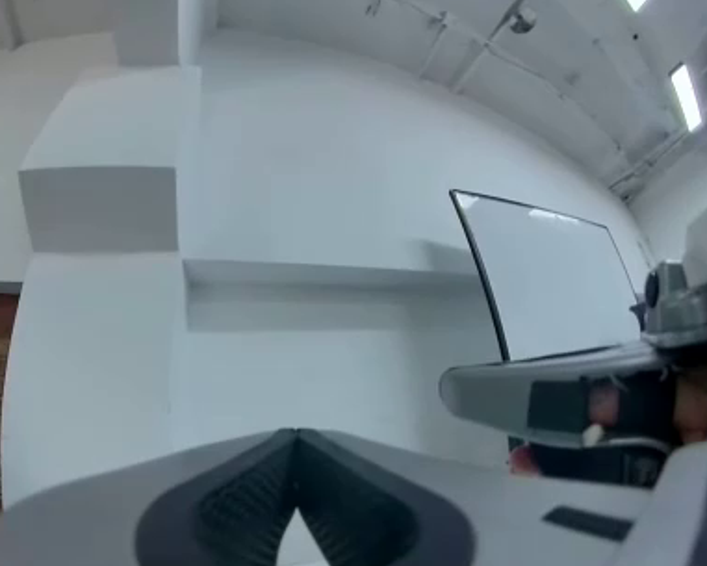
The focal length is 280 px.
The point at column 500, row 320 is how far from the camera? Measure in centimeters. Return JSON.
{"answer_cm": 77.2}
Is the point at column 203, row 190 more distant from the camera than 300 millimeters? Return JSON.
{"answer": true}
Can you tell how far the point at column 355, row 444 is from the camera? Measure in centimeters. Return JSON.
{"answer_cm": 9.5}
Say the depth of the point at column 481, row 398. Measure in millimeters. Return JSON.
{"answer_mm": 111}
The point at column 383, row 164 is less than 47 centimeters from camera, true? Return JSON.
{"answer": false}
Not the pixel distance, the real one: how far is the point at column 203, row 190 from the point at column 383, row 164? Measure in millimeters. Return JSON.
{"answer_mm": 717}
